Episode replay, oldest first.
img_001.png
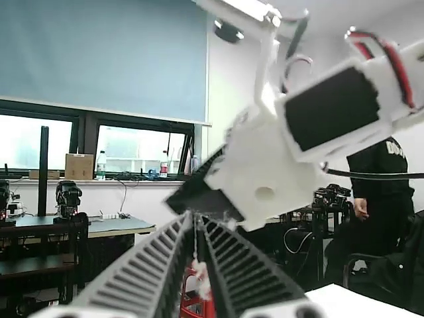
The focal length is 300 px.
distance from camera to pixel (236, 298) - 8 cm
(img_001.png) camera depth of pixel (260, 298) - 8 cm
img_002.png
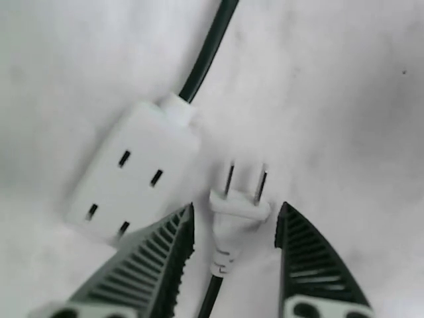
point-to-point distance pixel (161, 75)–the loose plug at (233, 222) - 7 cm
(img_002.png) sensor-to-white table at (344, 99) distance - 11 cm
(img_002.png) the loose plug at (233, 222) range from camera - 13 cm
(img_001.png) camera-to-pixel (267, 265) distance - 9 cm
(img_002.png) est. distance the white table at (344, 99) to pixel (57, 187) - 12 cm
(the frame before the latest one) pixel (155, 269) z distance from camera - 9 cm
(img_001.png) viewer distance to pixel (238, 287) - 8 cm
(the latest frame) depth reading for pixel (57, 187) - 12 cm
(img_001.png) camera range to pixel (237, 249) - 10 cm
